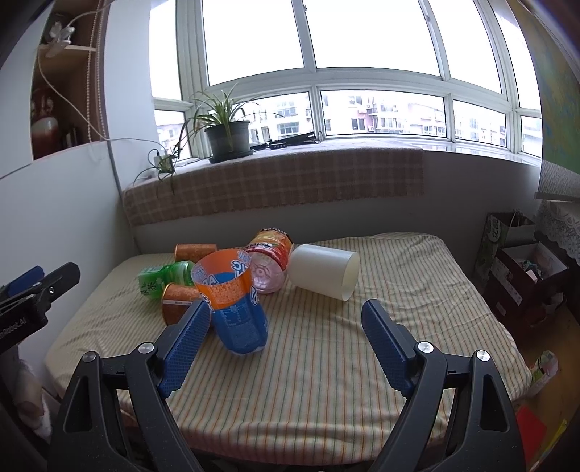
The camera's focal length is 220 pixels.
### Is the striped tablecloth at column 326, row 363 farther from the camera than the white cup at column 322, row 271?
no

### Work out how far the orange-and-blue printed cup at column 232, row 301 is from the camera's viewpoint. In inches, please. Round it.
8 in

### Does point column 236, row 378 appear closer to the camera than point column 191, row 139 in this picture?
yes

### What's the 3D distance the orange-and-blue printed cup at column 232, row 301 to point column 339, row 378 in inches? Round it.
6 in

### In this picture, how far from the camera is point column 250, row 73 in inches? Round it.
41 in

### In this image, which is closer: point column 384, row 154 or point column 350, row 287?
point column 350, row 287

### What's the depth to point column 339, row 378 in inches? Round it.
8 in

